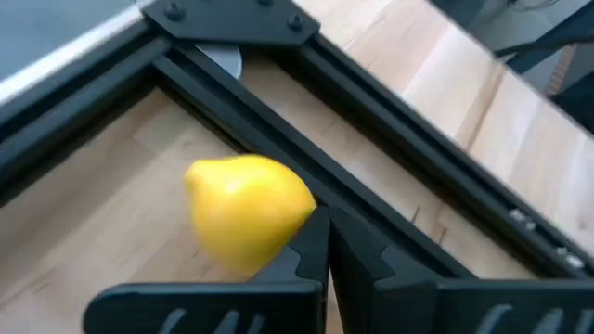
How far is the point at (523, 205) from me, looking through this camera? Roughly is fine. 16 cm
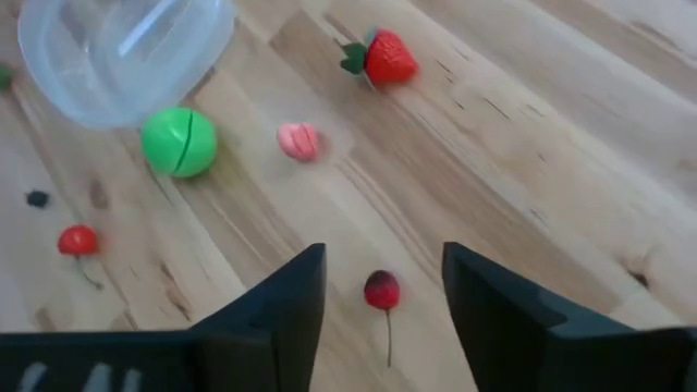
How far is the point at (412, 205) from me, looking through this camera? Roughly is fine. 22 cm
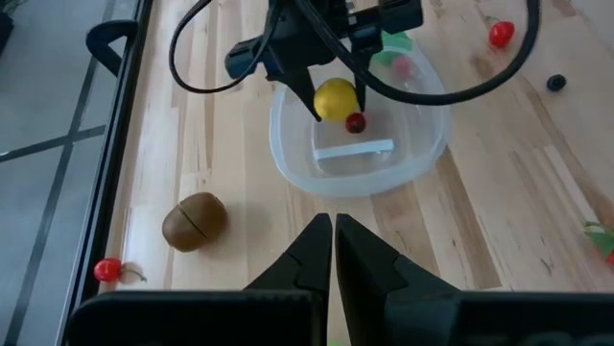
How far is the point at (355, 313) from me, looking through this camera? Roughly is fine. 8 cm
